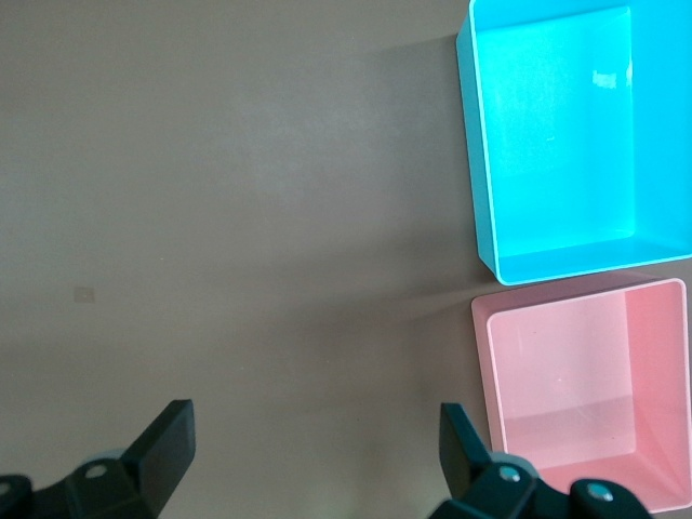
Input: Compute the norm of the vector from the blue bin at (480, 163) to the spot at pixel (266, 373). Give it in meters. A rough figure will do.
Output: 0.42 m
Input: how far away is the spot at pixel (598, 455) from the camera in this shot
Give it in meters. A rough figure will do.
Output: 0.64 m
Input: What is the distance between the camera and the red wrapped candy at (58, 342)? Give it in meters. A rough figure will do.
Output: no red wrapped candy in this image
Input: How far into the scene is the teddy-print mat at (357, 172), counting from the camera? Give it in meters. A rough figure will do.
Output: not in the image
